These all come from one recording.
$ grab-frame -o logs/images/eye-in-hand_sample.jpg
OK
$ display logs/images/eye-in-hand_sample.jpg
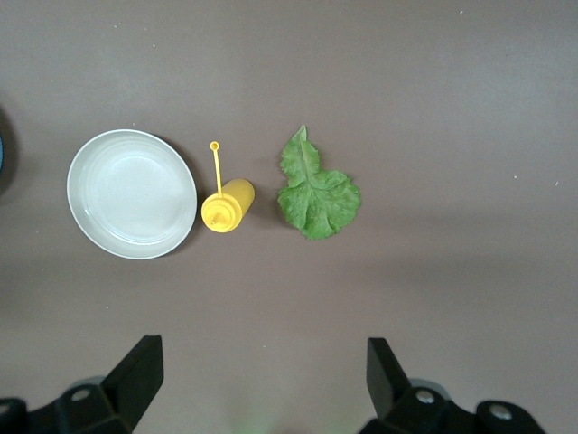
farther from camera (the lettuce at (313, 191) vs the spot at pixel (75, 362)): the spot at pixel (75, 362)
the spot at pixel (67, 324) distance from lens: 0.610 metres
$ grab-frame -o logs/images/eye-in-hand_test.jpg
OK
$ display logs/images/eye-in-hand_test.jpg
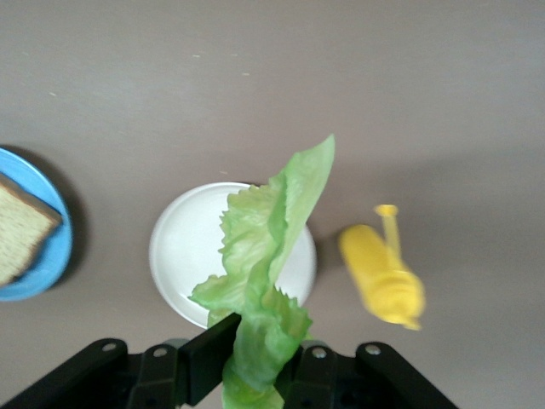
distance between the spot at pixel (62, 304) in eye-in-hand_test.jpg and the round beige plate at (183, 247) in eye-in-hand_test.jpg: 0.201 metres
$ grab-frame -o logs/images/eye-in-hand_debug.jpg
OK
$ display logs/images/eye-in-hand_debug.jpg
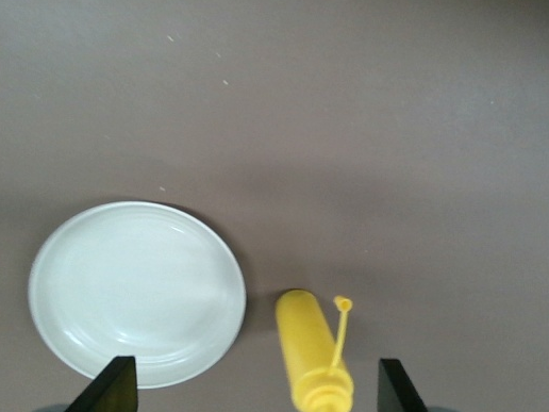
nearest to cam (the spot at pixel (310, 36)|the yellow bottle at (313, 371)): the yellow bottle at (313, 371)
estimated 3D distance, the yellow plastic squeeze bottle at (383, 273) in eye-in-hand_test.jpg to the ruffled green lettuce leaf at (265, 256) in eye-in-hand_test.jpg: 0.176 metres
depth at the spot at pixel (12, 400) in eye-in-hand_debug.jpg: 0.440 metres
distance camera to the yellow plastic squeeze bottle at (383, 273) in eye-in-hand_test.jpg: 0.280 metres
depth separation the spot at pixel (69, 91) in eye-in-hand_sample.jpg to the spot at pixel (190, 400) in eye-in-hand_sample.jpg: 0.127 metres
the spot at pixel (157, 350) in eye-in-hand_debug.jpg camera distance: 0.435 metres
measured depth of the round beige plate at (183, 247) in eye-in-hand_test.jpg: 0.424 metres
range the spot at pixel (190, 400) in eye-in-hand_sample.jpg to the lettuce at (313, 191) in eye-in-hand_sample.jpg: 0.451 metres
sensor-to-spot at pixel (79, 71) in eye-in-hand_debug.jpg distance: 0.367 metres
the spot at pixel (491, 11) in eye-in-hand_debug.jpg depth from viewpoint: 0.393 metres
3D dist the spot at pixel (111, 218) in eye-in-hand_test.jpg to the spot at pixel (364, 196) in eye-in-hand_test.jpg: 0.325 metres
